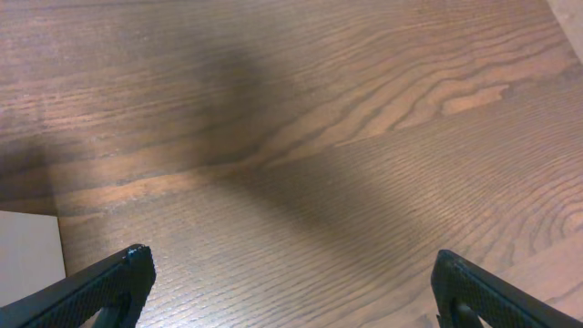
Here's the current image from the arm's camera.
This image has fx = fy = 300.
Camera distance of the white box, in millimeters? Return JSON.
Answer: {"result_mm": 191}
